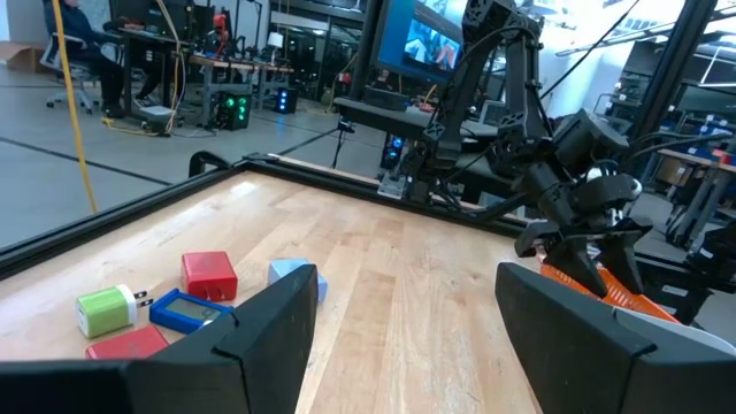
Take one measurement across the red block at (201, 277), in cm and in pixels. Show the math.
Actual size ≈ 5.1 cm
Endpoints: (182, 277), (236, 277)
Size in pixels = 236 - 182 = 54 px
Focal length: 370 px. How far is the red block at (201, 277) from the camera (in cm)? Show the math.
Distance from the camera = focal length * actual size / size in pixels = 370 * 5.1 / 54 = 34.9 cm
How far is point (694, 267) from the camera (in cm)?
74.0
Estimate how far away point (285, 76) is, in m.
4.892
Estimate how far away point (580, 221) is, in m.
0.461
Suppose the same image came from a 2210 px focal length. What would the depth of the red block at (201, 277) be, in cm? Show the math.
Distance from the camera = focal length * actual size / size in pixels = 2210 * 5.1 / 54 = 208.7 cm
